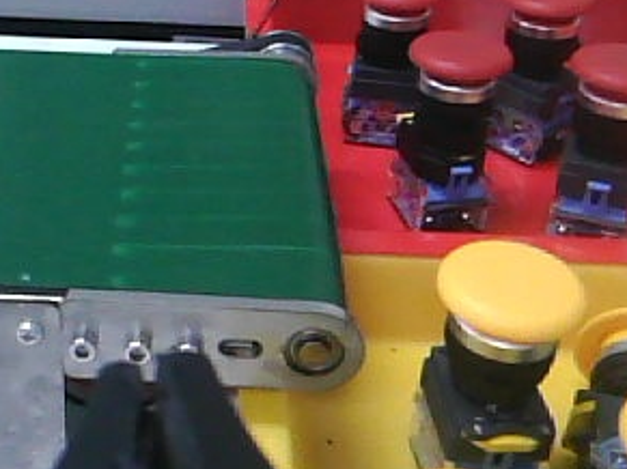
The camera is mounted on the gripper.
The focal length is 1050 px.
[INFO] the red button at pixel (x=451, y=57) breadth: 3.6 cm.
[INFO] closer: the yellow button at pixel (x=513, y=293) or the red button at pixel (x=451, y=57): The yellow button.
